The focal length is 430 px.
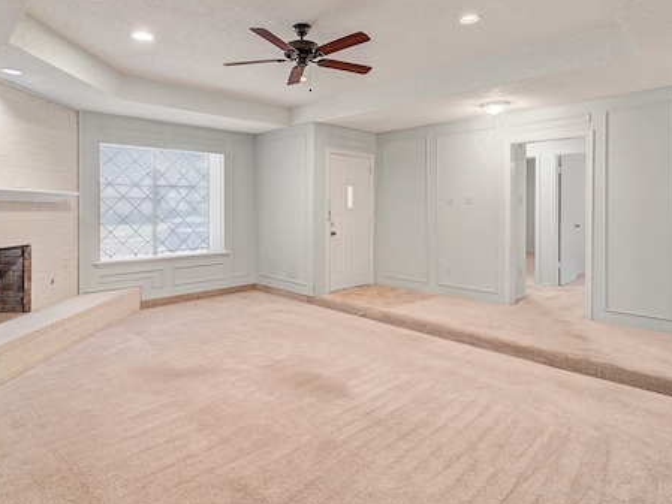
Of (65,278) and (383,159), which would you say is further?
(383,159)

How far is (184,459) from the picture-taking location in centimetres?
242

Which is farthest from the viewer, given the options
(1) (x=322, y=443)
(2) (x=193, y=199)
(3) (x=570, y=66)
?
(2) (x=193, y=199)

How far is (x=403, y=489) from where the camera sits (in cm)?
221

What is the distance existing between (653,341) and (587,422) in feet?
6.06

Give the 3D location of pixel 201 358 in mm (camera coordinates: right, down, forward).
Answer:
(-1216, 933, 3926)

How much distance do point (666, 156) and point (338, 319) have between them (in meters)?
3.80

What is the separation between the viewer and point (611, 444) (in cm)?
265

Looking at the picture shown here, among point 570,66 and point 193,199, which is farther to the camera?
point 193,199

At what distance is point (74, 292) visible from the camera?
5.16 metres

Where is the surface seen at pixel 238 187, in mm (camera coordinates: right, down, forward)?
(-1555, -1042, 6710)

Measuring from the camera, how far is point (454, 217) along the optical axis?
601cm

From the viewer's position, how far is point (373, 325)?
5.09m

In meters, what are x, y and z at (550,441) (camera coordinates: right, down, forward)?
(1.23, 1.08, 2.66)

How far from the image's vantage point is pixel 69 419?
9.25ft

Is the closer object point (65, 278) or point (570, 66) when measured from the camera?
point (570, 66)

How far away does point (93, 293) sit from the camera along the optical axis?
5301 mm

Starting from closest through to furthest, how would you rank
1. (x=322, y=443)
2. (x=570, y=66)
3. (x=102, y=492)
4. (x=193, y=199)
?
(x=102, y=492) → (x=322, y=443) → (x=570, y=66) → (x=193, y=199)

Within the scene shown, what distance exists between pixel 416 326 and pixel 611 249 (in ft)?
7.25

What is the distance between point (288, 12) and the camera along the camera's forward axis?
3009 mm

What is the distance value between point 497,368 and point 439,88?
2.80 metres

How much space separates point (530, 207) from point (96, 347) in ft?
37.3

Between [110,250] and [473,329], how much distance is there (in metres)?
4.59
